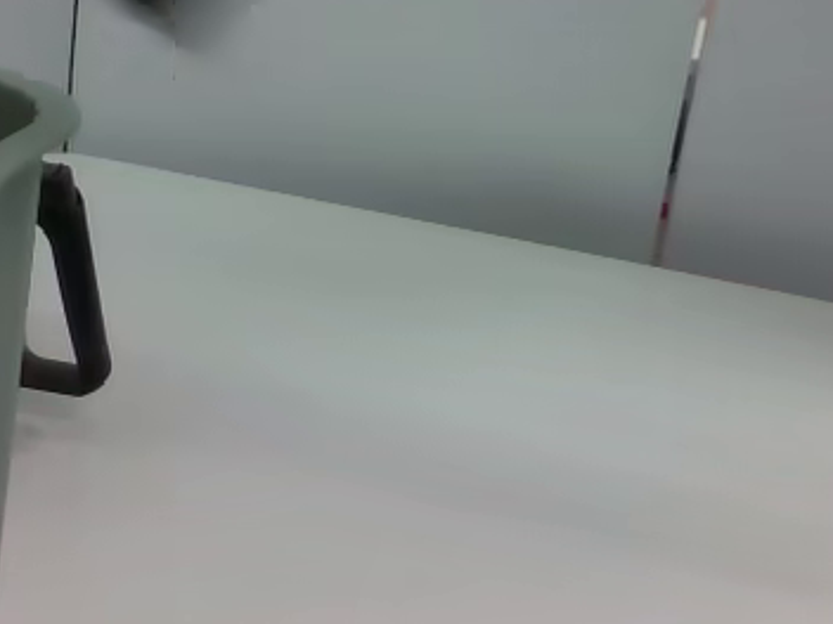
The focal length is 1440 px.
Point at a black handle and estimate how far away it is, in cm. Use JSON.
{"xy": [60, 206], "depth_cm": 54.9}
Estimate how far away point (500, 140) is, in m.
0.911
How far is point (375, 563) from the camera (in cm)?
51.3
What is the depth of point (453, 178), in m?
0.922
